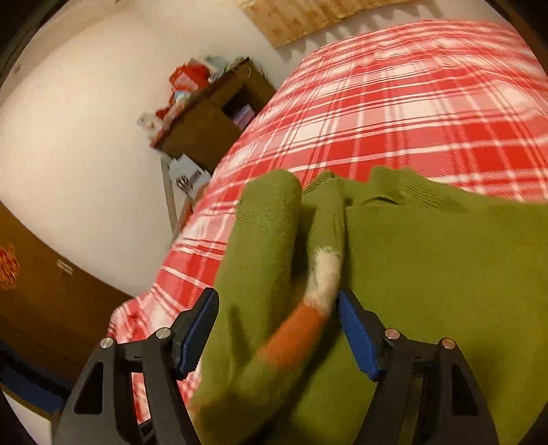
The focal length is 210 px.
How much is the distance from the surface at <188, 148> to the surface at <419, 307>?
A) 113.9 centimeters B) 161.1 centimeters
Answer: B
How much is the distance from the surface at <318, 300> to the surface at <253, 88>?
A) 44.9 centimeters B) 73.2 centimeters C) 119.2 centimeters D) 194.1 centimeters
Answer: D
How much is the distance from the surface at <383, 280> to the surface at <184, 298>?
A) 11.0 centimeters B) 22.3 centimeters
Answer: B
